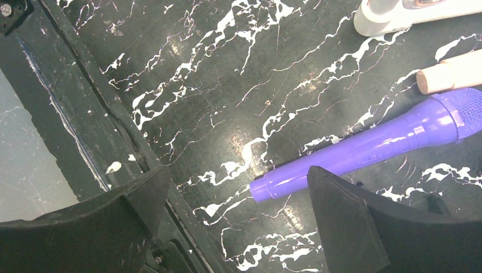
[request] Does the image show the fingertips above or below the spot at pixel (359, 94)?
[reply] In the image, the fingertips are below the spot at pixel (359, 94).
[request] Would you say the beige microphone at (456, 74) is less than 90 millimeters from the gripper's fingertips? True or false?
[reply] false
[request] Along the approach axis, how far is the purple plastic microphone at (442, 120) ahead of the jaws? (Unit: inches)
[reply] 2.6 inches ahead.
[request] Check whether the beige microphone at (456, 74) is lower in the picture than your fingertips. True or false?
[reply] False.
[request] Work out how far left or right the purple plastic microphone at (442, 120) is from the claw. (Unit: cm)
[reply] For the purple plastic microphone at (442, 120): 18.0 centimeters right.
